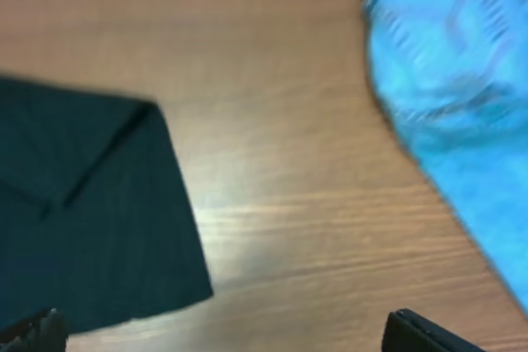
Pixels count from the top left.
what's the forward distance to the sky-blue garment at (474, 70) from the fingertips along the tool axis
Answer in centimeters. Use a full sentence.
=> Ignoring sideways offset, the sky-blue garment at (474, 70) is ahead of the fingertips along the gripper's pointing direction by 32.8 centimeters.
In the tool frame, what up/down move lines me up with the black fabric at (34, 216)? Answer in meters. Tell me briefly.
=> Go 0.090 meters down.
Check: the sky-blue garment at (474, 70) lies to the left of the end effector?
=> nope
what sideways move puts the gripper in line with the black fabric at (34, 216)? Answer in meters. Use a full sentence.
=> The left/right gap between the gripper fingers and the black fabric at (34, 216) measures 0.186 meters to the left.
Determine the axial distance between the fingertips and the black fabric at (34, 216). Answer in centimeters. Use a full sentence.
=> Projected onto the approach axis, the distance from the fingertips to the black fabric at (34, 216) comes to 23.4 centimeters.
